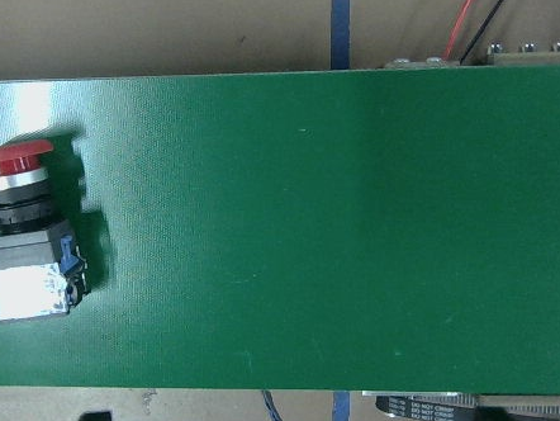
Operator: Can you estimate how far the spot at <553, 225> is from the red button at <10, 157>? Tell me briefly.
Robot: Somewhere around 246 millimetres.
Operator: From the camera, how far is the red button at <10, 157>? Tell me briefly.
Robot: 256 millimetres.
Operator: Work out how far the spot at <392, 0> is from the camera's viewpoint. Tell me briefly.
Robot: I'd estimate 330 millimetres.
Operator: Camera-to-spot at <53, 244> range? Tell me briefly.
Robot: About 260 millimetres from the camera.
